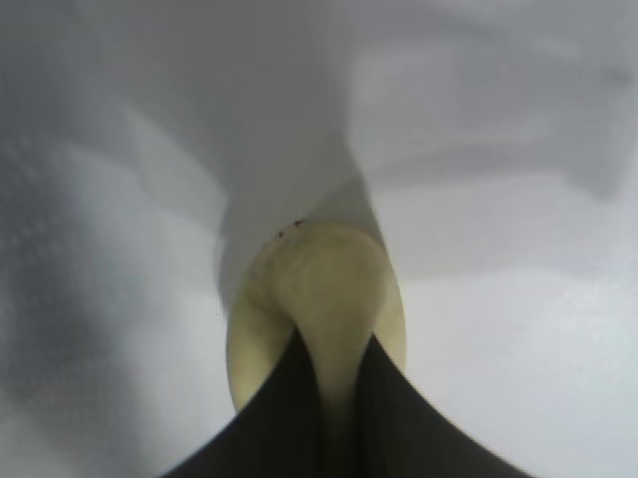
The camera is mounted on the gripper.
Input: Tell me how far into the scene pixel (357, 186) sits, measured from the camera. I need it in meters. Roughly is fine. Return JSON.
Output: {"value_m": 0.13}
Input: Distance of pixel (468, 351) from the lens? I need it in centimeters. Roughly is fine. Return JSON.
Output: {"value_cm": 15}
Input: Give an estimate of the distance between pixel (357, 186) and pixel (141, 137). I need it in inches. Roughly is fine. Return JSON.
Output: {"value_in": 2}
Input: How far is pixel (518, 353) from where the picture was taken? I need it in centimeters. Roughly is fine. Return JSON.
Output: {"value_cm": 15}
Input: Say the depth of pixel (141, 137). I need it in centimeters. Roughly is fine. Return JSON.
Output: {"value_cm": 13}
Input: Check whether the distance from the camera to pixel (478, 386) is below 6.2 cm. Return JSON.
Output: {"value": false}
